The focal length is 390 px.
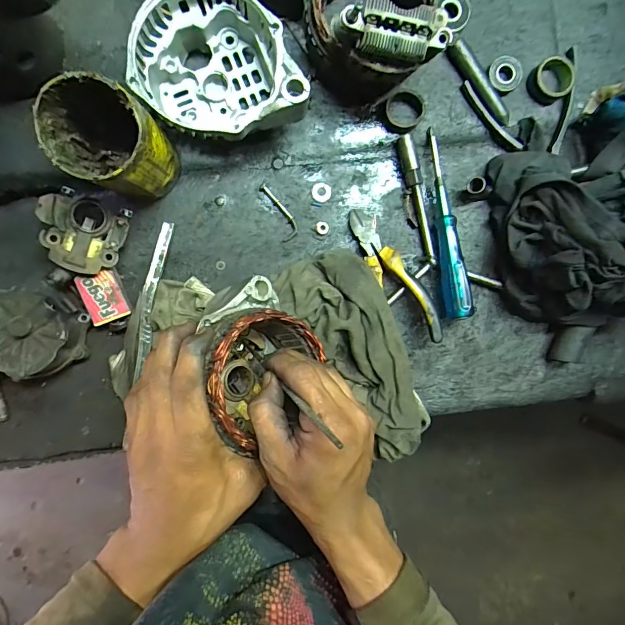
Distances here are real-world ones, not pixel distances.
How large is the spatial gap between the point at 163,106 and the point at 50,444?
1.208 ft

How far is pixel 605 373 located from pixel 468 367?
0.517ft

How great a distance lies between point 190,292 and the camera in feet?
1.328

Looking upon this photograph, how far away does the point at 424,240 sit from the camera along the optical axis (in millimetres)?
418

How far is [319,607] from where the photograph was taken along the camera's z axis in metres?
0.295

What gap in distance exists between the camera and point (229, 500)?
0.952 ft

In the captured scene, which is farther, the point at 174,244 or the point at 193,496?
the point at 174,244

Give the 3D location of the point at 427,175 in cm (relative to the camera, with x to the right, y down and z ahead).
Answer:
(12.3, -14.7, 42.3)

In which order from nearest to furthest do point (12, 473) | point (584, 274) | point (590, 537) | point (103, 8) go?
point (584, 274)
point (103, 8)
point (12, 473)
point (590, 537)

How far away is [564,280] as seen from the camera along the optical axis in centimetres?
34.9

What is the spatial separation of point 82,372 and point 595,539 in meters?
1.818

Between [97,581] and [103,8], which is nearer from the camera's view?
[97,581]

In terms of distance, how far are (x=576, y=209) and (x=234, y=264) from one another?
32.6 cm

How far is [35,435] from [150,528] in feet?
0.772

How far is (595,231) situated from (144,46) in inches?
16.52

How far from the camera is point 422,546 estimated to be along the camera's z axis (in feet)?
4.459

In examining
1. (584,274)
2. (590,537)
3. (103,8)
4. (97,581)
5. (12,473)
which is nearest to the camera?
(97,581)

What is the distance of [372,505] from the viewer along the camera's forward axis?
0.301m

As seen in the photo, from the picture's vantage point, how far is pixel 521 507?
4.822 feet

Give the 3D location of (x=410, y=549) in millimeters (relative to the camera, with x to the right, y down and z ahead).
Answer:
(336, 813, 1356)

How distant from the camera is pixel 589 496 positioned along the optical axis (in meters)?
1.420

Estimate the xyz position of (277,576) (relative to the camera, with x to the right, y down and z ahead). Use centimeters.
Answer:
(-2.6, 19.7, 29.5)

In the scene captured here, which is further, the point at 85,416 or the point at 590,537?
the point at 590,537
